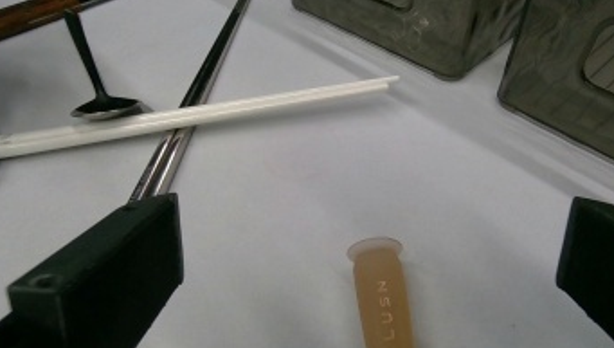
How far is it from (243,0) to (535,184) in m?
0.25

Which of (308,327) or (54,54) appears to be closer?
(308,327)

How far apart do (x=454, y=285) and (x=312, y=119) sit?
0.11 m

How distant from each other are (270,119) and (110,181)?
0.09 metres

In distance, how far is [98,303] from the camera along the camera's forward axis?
6.3cm

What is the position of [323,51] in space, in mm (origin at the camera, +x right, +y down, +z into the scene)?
(11, -80, 255)

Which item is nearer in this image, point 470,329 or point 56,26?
point 470,329

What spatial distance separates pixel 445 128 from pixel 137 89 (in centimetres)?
18.8

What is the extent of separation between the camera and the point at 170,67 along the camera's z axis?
263mm

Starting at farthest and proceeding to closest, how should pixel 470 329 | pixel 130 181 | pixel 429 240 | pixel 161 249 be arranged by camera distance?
pixel 130 181 → pixel 429 240 → pixel 470 329 → pixel 161 249

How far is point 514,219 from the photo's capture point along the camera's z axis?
0.521ft

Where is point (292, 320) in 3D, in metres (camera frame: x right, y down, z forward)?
(-0.005, 0.054, 0.145)

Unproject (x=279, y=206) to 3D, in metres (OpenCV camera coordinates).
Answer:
(-0.012, 0.015, 0.179)

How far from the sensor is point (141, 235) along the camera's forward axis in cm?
7.5

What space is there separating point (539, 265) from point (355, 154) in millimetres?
93

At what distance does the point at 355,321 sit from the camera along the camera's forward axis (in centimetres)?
14.1

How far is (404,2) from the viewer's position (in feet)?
0.70

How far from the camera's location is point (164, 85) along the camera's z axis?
251 mm

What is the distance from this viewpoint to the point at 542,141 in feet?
0.60

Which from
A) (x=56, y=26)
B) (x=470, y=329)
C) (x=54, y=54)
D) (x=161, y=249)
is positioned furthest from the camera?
(x=56, y=26)

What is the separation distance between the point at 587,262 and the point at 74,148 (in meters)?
0.24

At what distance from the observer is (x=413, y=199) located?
0.564ft

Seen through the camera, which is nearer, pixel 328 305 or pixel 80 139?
pixel 328 305
